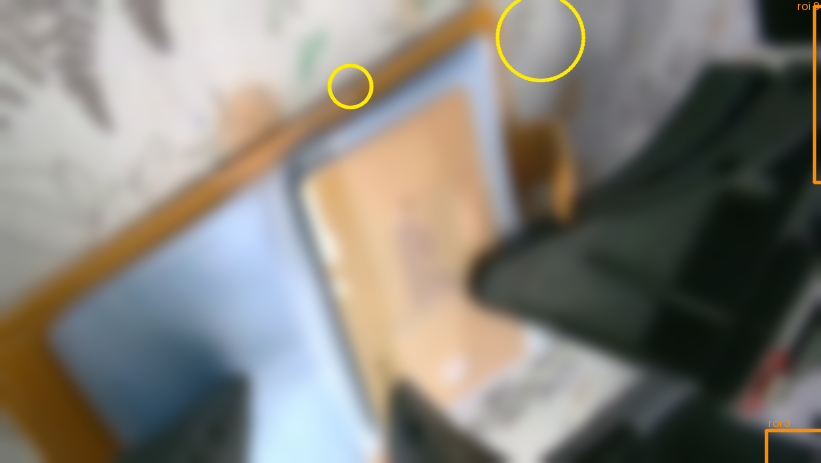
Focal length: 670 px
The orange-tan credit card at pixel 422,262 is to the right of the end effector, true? yes
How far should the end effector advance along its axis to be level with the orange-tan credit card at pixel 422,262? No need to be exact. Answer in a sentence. Along the tool axis, the orange-tan credit card at pixel 422,262 sits beyond the tool tip by 4 cm.
